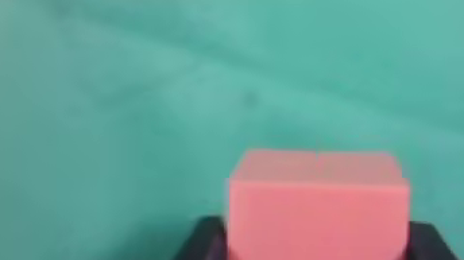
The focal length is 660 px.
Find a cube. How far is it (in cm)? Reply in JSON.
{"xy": [317, 221], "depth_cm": 10.7}
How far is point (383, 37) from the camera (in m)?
0.206
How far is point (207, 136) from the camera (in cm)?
20.0
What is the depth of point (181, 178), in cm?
19.9
